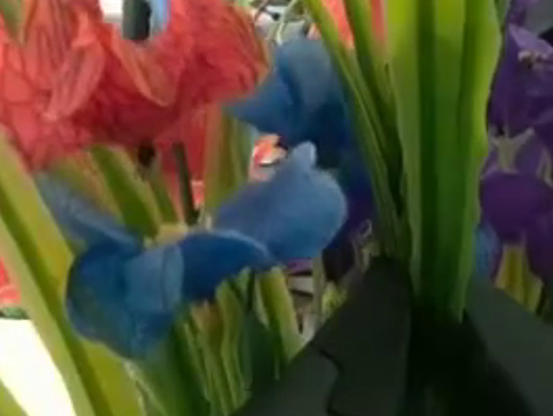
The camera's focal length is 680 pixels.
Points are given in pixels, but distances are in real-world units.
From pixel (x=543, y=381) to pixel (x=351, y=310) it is 26 millimeters.
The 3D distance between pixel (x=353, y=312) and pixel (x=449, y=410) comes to 20 millimeters.
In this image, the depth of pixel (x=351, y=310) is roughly 84 millimeters.
